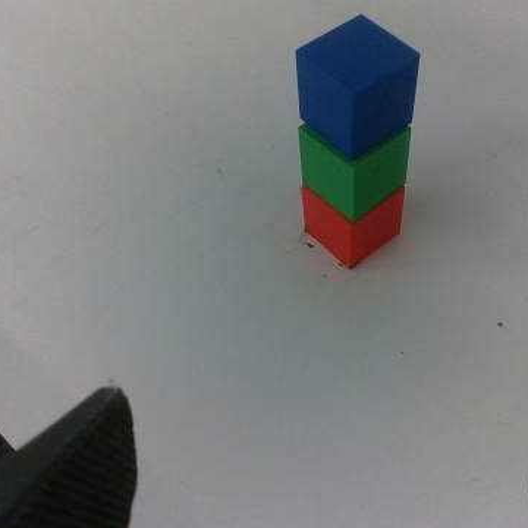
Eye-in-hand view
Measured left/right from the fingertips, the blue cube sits 2.4 centimetres right.
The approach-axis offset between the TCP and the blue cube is 26.9 centimetres.
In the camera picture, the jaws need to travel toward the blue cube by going up.
